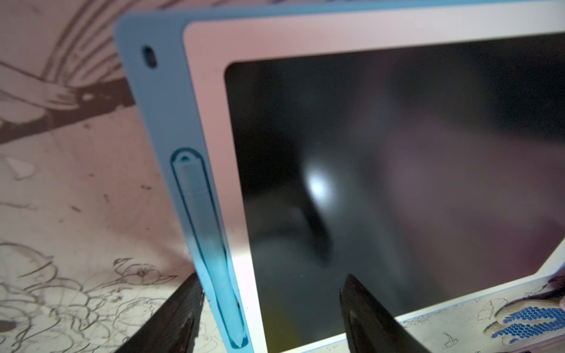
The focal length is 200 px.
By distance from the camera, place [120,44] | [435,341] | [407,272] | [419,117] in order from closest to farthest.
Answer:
1. [120,44]
2. [419,117]
3. [407,272]
4. [435,341]

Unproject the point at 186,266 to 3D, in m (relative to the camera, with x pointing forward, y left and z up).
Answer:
(0.087, 0.038, -0.039)

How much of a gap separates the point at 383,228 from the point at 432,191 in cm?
2.7

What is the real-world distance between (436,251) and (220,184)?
0.134 metres

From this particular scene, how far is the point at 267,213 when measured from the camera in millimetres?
77

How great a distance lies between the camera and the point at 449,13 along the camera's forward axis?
0.060 metres

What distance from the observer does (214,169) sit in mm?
65

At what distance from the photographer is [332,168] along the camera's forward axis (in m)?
0.076

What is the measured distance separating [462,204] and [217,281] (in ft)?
0.419

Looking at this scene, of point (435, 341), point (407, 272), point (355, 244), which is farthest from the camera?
point (435, 341)

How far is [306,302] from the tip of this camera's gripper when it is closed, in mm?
31

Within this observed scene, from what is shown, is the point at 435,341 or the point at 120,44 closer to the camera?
the point at 120,44

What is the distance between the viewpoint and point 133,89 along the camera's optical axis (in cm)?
5.2

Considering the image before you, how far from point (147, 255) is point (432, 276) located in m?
0.170

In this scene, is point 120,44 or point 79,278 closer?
point 120,44

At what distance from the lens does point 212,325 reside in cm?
11.1

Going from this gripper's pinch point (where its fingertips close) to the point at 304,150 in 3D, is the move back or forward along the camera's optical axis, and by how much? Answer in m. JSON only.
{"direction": "back", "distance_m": 0.026}

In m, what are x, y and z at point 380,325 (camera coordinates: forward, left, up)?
(0.067, -0.036, -0.048)

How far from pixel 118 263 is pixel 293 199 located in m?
0.074

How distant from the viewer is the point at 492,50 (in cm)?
6.8

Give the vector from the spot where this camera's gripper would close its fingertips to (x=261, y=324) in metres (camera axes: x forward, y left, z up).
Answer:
(0.017, 0.006, -0.031)

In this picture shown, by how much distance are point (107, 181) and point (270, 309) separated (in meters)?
0.095

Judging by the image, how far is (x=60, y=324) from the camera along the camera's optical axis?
3.44 inches

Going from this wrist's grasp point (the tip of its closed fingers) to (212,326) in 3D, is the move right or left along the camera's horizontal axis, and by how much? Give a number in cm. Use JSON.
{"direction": "left", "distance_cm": 3.4}

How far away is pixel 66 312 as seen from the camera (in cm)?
8.5

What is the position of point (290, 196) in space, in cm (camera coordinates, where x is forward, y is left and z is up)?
(7.6, -0.6, -0.9)

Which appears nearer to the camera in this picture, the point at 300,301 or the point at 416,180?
the point at 416,180
